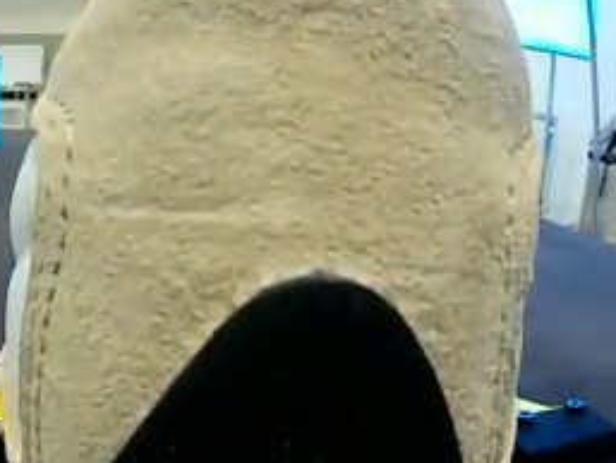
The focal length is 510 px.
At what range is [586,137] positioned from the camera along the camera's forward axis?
2.988 m

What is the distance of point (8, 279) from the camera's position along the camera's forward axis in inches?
8.60

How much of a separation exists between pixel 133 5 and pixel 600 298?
314mm

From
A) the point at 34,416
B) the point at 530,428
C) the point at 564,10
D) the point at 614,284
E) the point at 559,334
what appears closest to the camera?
the point at 34,416

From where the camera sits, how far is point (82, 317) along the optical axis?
0.049 m

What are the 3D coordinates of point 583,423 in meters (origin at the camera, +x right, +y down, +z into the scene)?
(0.049, 0.034, 0.076)

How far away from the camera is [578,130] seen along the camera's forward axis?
3.025m

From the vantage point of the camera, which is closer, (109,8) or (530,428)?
(109,8)

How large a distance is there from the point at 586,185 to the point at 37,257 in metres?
3.383

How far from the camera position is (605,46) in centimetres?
274.7

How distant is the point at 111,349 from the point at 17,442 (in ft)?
0.066

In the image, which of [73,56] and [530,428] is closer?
[73,56]

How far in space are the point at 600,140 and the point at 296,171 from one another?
327.0 cm

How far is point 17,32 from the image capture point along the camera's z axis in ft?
17.733

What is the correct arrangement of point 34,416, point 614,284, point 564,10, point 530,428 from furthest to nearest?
point 564,10, point 614,284, point 530,428, point 34,416

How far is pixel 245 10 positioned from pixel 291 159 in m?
0.017

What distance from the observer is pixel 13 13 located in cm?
531.5

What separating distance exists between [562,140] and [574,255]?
10.704 feet

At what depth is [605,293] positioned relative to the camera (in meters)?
0.286

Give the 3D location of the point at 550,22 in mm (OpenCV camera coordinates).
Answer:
(1053, -847, 1846)

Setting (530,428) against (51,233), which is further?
(530,428)

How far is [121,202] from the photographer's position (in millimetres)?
50

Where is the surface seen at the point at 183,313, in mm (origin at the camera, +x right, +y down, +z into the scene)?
(-13, 8, 50)
